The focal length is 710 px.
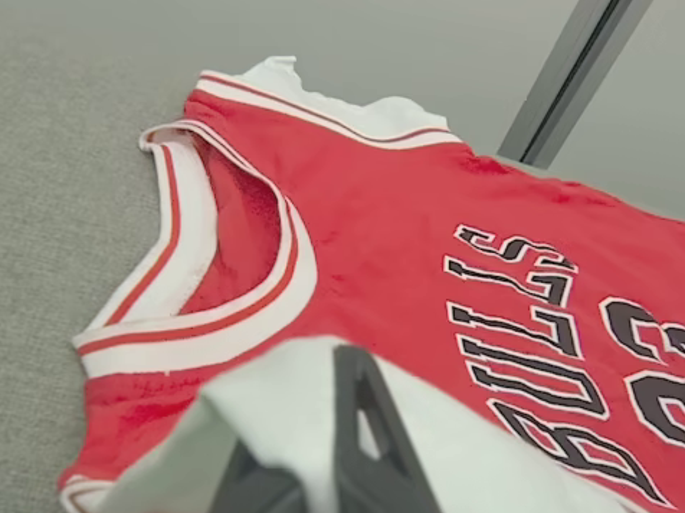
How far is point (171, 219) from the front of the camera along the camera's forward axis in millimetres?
283

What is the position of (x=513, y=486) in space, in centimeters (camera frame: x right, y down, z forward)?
(3.0, 4.0, 11.9)

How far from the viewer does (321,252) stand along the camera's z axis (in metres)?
0.293

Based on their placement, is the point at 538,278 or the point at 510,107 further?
the point at 510,107

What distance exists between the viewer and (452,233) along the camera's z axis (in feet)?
1.115

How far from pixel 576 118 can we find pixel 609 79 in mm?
50

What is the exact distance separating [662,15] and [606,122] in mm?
117

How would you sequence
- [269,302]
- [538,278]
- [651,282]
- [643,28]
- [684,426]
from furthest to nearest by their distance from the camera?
[643,28] → [651,282] → [538,278] → [684,426] → [269,302]

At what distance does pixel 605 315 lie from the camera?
326mm

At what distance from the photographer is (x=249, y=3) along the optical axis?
2.301 ft

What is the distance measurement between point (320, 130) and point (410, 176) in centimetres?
5.4

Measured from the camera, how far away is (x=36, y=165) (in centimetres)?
29.1

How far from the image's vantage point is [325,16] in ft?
2.320

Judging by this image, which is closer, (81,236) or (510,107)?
(81,236)

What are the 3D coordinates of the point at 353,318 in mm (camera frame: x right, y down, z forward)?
(4, 23, 262)

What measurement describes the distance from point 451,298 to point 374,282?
34 millimetres

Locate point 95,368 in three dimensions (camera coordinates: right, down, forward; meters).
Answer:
(-0.074, 0.034, 0.208)

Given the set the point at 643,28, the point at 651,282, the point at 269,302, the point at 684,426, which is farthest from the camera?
the point at 643,28

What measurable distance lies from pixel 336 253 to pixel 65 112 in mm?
146

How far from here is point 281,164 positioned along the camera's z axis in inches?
13.36

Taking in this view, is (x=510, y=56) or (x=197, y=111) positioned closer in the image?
(x=197, y=111)

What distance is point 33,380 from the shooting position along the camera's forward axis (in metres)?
0.209

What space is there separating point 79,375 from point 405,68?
1.917 feet
